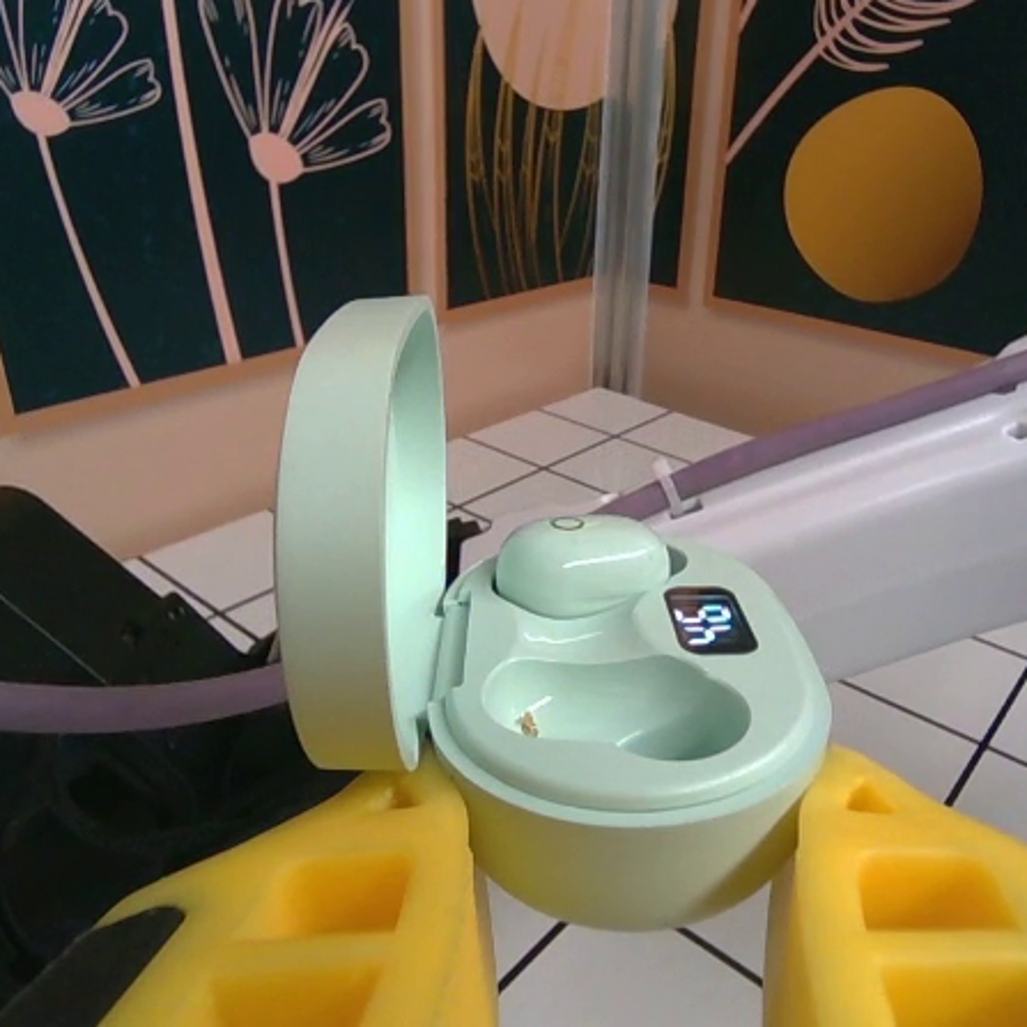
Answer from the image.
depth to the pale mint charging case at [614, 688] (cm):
10
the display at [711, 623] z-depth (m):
0.10
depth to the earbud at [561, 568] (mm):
107
